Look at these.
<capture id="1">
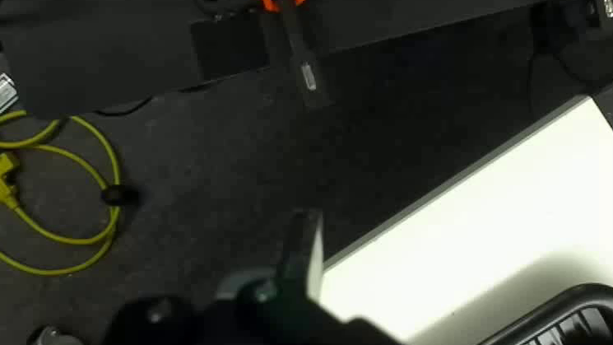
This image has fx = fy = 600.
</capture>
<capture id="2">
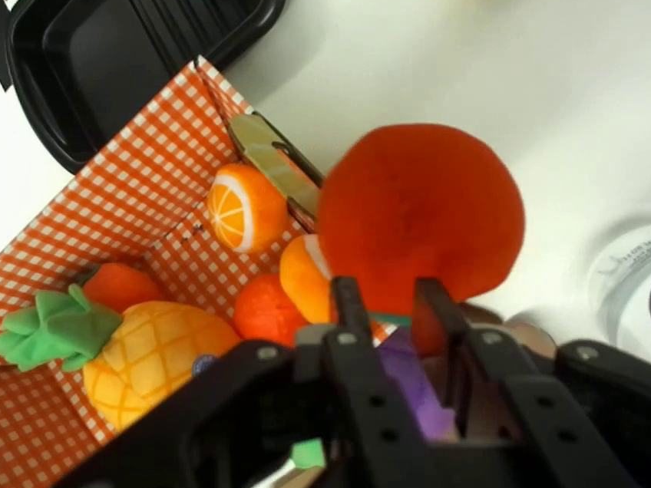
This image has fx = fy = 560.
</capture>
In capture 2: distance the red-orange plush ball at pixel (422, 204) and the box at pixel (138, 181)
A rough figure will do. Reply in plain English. The red-orange plush ball at pixel (422, 204) and the box at pixel (138, 181) sit about 0.2 m from each other.
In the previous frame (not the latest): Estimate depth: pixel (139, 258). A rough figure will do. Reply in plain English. Looking through the camera, pixel (139, 258) is about 1.3 m away.
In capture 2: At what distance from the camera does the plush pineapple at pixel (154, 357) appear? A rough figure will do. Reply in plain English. The distance from the camera to the plush pineapple at pixel (154, 357) is 0.3 m.
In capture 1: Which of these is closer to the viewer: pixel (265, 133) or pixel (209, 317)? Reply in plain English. In the depth comparison of pixel (265, 133) and pixel (209, 317), the closer one is pixel (209, 317).
